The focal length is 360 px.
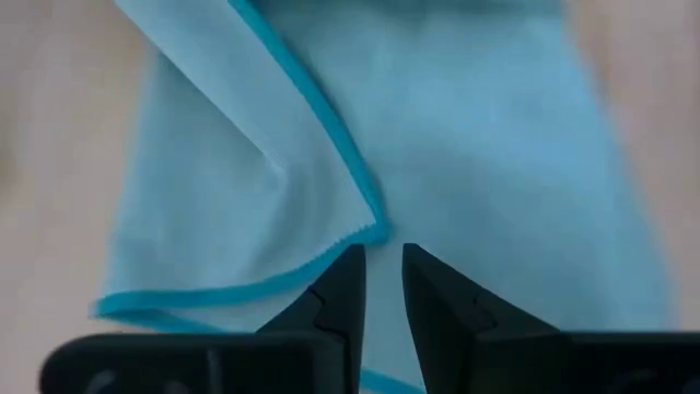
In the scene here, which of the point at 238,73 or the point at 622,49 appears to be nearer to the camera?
the point at 238,73

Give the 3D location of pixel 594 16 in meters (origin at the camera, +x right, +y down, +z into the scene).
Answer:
(0.112, -0.085, 0.162)

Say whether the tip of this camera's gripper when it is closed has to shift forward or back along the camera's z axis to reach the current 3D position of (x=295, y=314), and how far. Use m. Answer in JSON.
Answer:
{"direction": "back", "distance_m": 0.046}

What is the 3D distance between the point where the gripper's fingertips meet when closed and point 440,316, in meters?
0.037

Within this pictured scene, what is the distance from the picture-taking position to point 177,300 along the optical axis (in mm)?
130

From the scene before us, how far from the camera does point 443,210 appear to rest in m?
0.142

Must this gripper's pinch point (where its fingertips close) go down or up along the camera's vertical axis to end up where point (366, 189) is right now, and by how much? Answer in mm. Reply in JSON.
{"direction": "up", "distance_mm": 23}

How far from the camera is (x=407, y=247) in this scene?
10.3 centimetres

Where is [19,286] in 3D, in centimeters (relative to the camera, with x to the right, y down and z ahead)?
(-12.3, 3.2, 12.9)

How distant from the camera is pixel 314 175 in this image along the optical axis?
13.8cm

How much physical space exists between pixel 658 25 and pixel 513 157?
0.099 meters

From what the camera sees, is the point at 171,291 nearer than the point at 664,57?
Yes

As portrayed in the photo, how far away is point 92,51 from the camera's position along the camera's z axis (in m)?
0.146

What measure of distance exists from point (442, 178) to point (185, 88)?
0.368ft

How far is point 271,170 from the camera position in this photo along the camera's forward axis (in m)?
0.137

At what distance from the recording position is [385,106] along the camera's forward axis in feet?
0.482

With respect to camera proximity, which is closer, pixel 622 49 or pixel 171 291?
pixel 171 291

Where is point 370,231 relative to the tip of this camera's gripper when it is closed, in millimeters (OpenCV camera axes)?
(-3, -7, 28)

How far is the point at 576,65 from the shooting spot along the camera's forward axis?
6.19 inches

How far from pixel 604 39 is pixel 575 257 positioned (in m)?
0.102

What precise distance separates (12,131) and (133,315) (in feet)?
0.291

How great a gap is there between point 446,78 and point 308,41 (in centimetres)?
6.1

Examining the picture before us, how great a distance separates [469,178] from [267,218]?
8.2 cm

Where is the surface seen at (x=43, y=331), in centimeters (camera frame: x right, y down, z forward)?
(-11.2, 4.8, 12.7)

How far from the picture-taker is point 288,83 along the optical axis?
0.141 m
